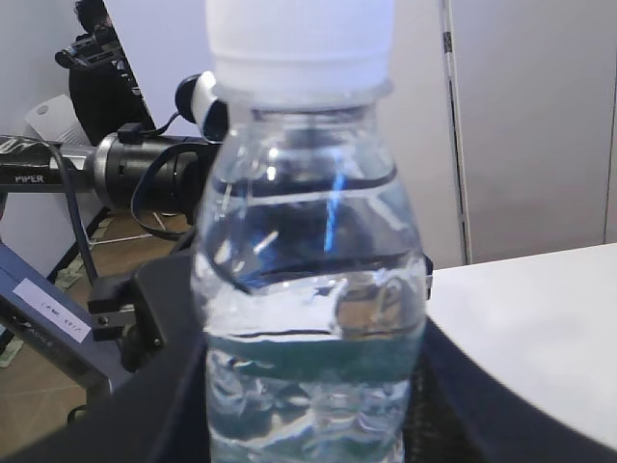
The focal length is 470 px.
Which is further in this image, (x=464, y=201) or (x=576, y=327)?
(x=464, y=201)

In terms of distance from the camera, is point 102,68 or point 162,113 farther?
point 102,68

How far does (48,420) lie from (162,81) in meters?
1.292

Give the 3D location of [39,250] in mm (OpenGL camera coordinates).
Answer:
(-1298, -184, -2280)

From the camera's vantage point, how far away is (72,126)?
244.2 cm

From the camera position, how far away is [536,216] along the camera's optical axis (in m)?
1.177

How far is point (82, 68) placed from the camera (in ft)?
7.013

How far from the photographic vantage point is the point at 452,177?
1.117 meters

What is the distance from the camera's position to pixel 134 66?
3.479ft

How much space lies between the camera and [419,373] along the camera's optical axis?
0.272 ft

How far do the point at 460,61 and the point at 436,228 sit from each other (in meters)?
0.411

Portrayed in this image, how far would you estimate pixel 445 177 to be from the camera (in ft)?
3.667

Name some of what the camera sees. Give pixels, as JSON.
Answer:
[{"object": "water bottle", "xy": [309, 241]}]

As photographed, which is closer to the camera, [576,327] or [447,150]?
[576,327]

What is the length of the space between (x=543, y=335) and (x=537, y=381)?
7.9 centimetres

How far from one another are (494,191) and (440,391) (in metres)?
1.144

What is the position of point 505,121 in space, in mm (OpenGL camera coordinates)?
(428, 199, -1045)

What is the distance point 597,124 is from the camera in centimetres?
105.1
